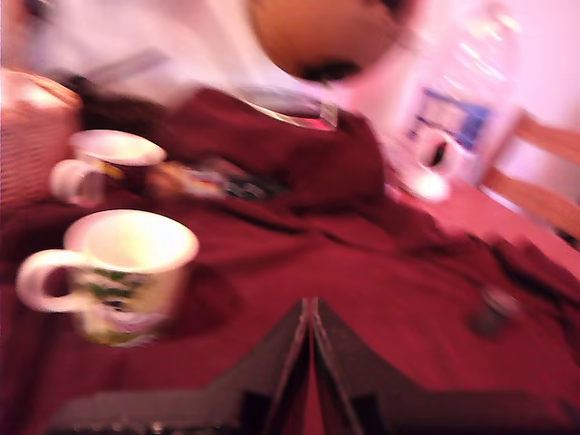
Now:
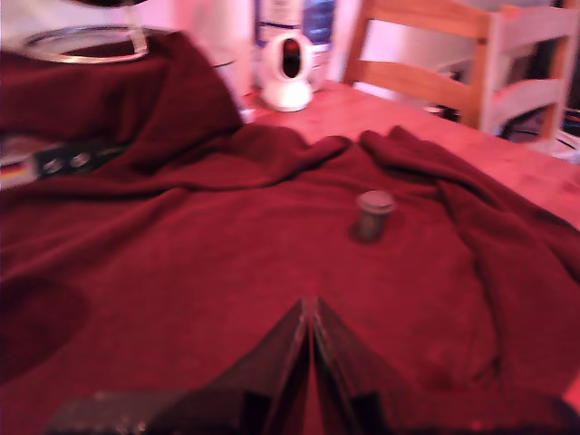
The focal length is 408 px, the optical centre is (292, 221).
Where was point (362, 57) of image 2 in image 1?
[505, 172]
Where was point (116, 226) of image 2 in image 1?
[272, 248]
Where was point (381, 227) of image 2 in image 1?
[499, 325]
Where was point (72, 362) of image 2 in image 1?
[227, 337]
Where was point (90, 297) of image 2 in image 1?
[244, 295]
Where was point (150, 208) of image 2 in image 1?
[299, 243]
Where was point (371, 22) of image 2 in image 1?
[519, 143]
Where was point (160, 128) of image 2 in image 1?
[323, 183]
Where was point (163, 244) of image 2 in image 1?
[303, 274]
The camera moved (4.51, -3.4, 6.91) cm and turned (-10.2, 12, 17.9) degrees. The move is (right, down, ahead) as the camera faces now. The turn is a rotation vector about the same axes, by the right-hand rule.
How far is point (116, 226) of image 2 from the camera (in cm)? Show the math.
Same point in image 1: (272, 248)
Lens distortion: small
With the camera's turn undone = (272, 248) rotated by (10.2, -12, -17.9) degrees = (183, 194)
Shift in x = 183 - 116 = 67 px
Pixels from centre = 183 - 292 = -109 px
Depth = (focal length × move right - pixels from centre × move ahead) / shift = (408 × 4.51 - (-109) × 6.91) / 67 = (1840.08 - (-753.19)) / 67 = 2593.27 / 67 = 38.7 cm
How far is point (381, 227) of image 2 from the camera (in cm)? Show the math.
Same point in image 1: (499, 325)
Lens distortion: small
With the camera's turn undone = (499, 325) rotated by (10.2, -12, -17.9) degrees = (408, 197)
Shift in y = 197 - 227 = -30 px
Pixels from centre = 197 - 221 = -24 px
Depth = (focal length × move down - pixels from centre × move ahead) / shift = (408 × (-3.4) - (-24) × 6.91) / (-30) = (-1387.2 - (-165.84)) / (-30) = -1221.36 / (-30) = 40.7 cm
